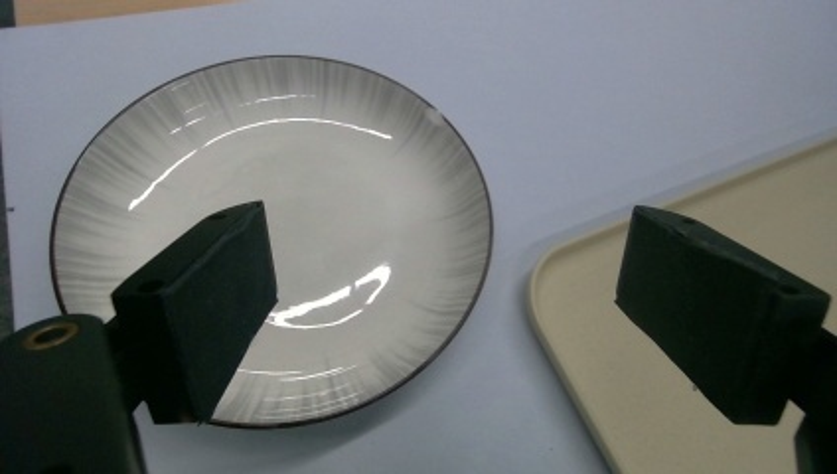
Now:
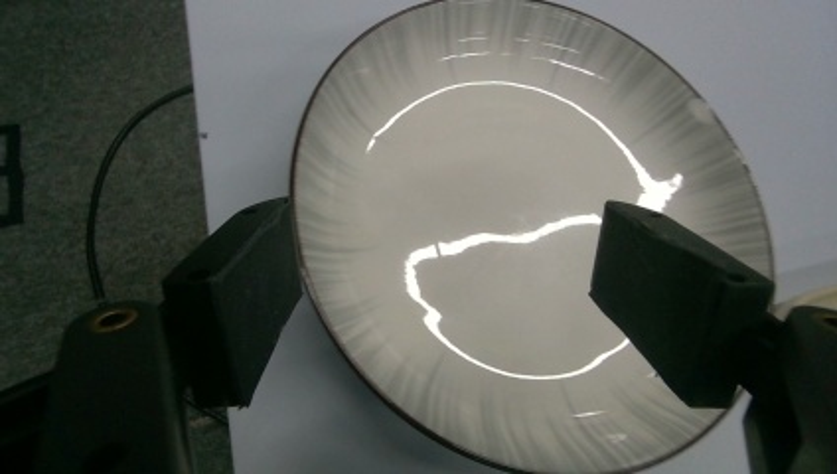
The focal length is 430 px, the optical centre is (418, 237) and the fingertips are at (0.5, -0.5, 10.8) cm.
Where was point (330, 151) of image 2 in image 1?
[106, 201]
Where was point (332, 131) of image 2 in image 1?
[105, 184]
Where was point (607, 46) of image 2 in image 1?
[354, 80]
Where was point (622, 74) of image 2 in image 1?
[375, 100]
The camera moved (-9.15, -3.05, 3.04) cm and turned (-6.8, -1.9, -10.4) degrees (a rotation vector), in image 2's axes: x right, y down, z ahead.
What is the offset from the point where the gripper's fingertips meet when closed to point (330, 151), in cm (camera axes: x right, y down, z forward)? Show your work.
In image 1: (106, 201)
Lens distortion: small
Corrected for the turn = (106, 201) rotated by (6.8, 1.9, 10.4) degrees = (136, 95)
Parallax in x = 136 - 330 = -194 px
Pixels from centre = 136 - 418 = -282 px
Depth = (focal length × move right - pixels from centre × move ahead) / parallax = (430 × (-9.15) - (-282) × 3.04) / (-194) = (-3934.5 - (-857.28)) / (-194) = -3077.22 / (-194) = 15.9 cm
Right of the camera = (x - centre x) × depth / focal length = (330 - 418) × 15.9 / 430 = -3.3 cm
Down from the camera = (y - centre y) × depth / focal length = (151 - 237) × 15.9 / 430 = -3.2 cm
From the fingertips = (right, down, depth) - fingertips = (-3.3, -3.2, 15.9) - (0.5, -0.5, 10.8) = (-3.8, -2.7, 5.1) cm
Between the fingers? no
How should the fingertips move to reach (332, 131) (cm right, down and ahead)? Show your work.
In image 1: (105, 184)
Lens distortion: small
Corrected for the turn = (105, 184) rotated by (6.8, 1.9, 10.4) degrees = (137, 78)
Parallax in x = 137 - 332 = -195 px
Pixels from centre = 137 - 418 = -281 px
Depth = (focal length × move right - pixels from centre × move ahead) / parallax = (430 × (-9.15) - (-281) × 3.04) / (-195) = (-3934.5 - (-854.24)) / (-195) = -3080.26 / (-195) = 15.8 cm
Right of the camera = (x - centre x) × depth / focal length = (332 - 418) × 15.8 / 430 = -3.2 cm
Down from the camera = (y - centre y) × depth / focal length = (131 - 237) × 15.8 / 430 = -3.9 cm
From the fingertips = (right, down, depth) - fingertips = (-3.2, -3.9, 15.8) - (0.5, -0.5, 10.8) = (-3.7, -3.4, 5.0) cm
Between the fingers? no
